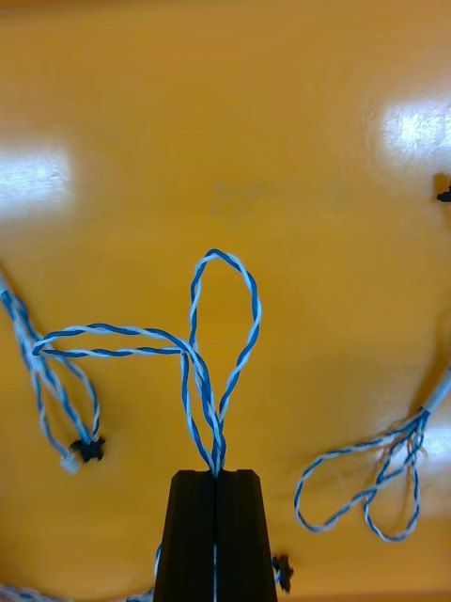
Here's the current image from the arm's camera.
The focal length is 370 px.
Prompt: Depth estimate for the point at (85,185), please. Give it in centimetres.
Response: 13

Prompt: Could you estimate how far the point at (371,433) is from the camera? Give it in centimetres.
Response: 16

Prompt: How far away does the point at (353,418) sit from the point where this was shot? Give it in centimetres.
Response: 16

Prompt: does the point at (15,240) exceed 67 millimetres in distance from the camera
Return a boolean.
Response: True

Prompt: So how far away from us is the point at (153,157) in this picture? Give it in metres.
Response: 0.13

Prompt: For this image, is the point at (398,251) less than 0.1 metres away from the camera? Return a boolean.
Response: False

